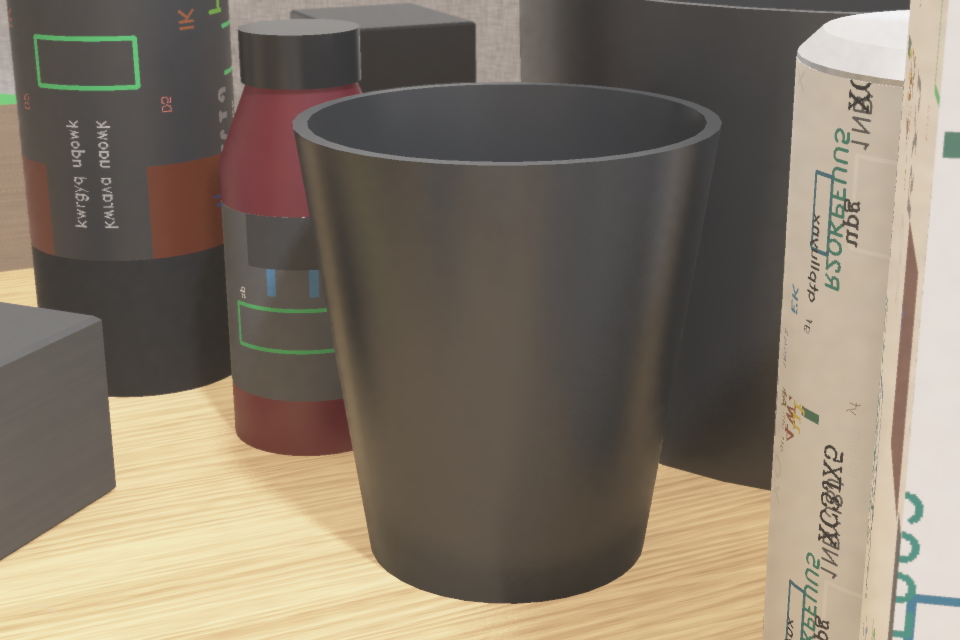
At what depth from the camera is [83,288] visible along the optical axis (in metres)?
0.428

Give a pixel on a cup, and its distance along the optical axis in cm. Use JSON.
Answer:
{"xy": [507, 319], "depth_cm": 29.4}

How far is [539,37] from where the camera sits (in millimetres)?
399

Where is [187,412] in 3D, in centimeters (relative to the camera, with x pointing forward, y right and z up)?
(42.6, -8.0, -2.5)

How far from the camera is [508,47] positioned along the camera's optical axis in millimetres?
4035

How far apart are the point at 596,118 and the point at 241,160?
0.289 ft

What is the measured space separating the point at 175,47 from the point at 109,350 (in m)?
0.086

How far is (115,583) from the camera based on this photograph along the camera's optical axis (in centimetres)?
33.2

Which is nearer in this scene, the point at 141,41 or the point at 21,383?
the point at 21,383

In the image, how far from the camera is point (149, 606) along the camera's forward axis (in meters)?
0.323

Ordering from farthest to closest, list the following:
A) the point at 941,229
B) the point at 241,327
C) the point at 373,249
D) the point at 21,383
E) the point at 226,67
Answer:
1. the point at 226,67
2. the point at 241,327
3. the point at 21,383
4. the point at 373,249
5. the point at 941,229

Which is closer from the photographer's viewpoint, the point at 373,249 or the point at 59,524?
the point at 373,249

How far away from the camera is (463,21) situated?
8.198 ft

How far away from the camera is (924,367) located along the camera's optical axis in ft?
0.541

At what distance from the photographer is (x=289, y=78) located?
37.2cm

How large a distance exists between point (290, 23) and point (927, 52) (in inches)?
9.27

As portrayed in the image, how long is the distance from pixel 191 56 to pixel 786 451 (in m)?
0.216

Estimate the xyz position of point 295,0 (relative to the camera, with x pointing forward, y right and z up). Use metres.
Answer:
(4.249, -0.506, 0.876)
